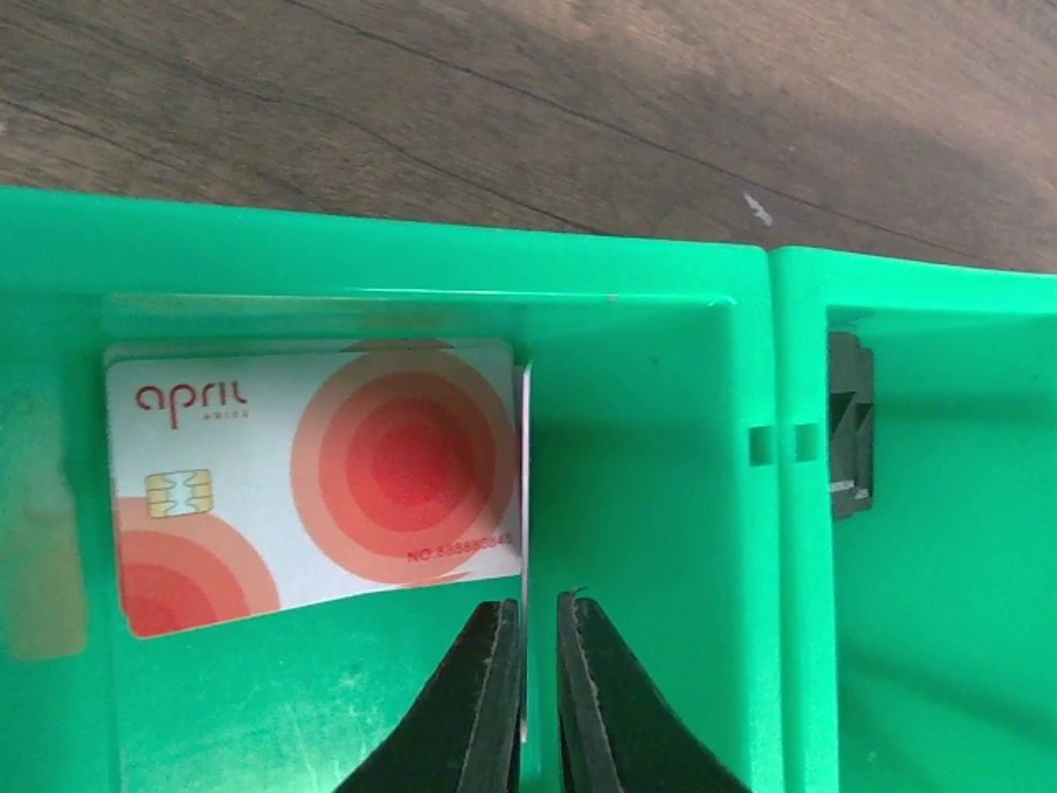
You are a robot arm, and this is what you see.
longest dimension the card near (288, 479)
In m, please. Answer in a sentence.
Measured along its longest side, the card near (288, 479) is about 0.085 metres.
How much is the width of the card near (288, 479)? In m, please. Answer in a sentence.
Width-wise, the card near (288, 479) comes in at 0.054 metres.
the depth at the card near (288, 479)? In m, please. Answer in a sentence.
As far as I can tell, the card near (288, 479) is 0.136 metres from the camera.
